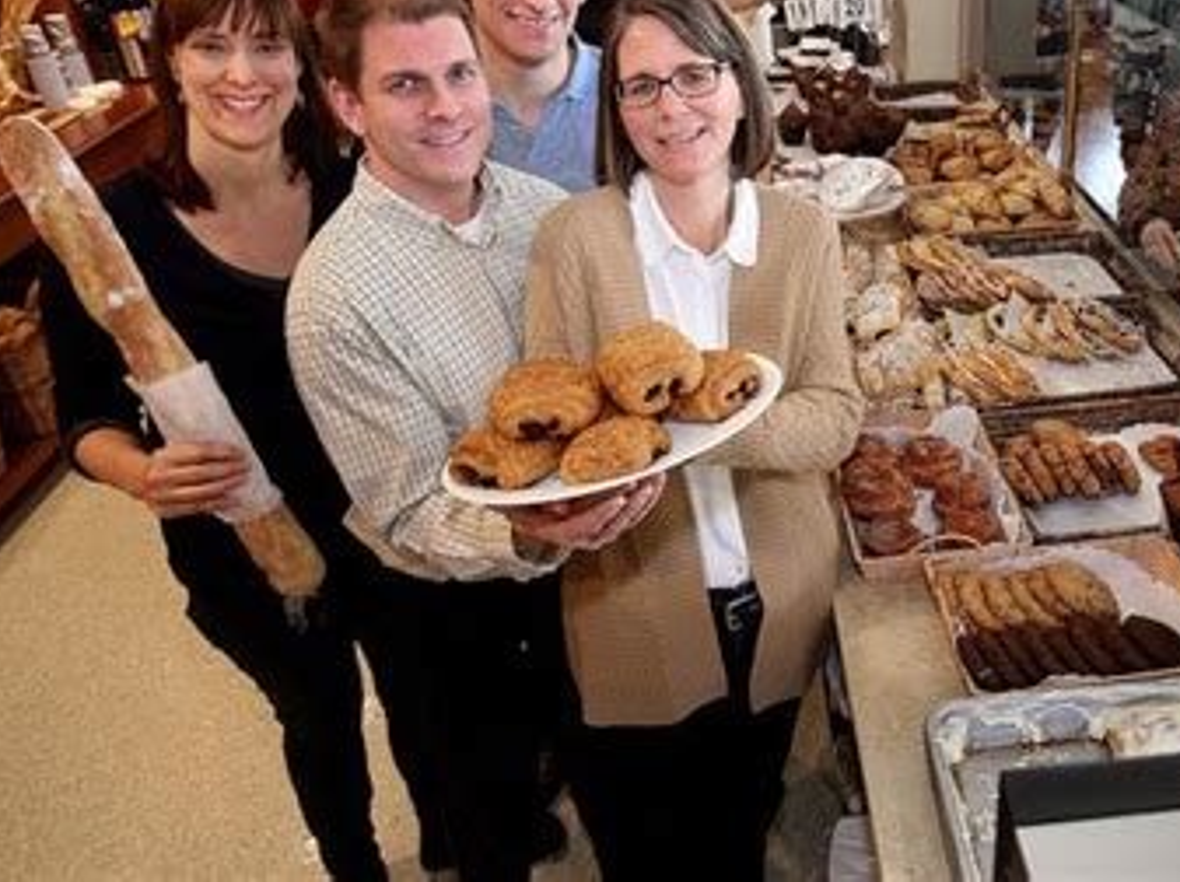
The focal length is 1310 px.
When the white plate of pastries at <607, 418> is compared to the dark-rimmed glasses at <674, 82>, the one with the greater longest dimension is the white plate of pastries.
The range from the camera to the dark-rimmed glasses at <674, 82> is 154cm.
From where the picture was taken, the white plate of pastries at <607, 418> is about 135cm away.
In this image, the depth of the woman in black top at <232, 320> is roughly 169cm.
